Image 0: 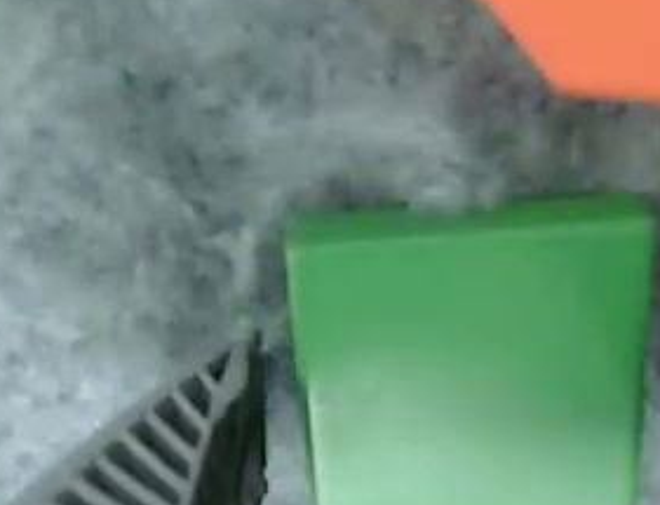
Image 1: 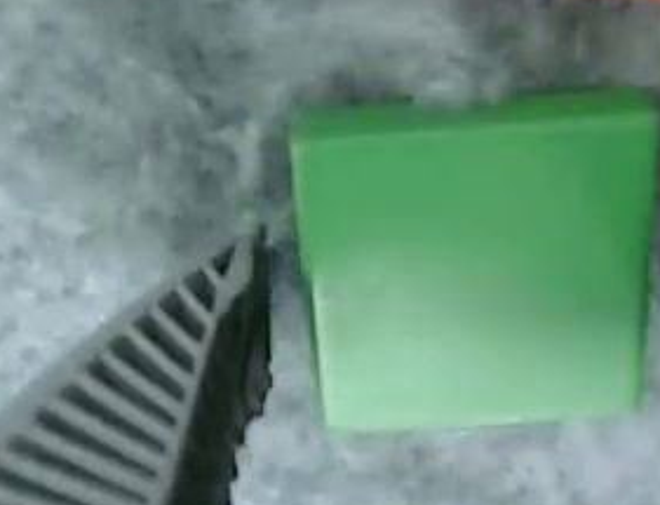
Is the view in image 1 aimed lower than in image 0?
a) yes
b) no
a
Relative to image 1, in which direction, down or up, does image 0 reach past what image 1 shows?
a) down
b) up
b
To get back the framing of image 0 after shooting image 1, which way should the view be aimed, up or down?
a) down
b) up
b
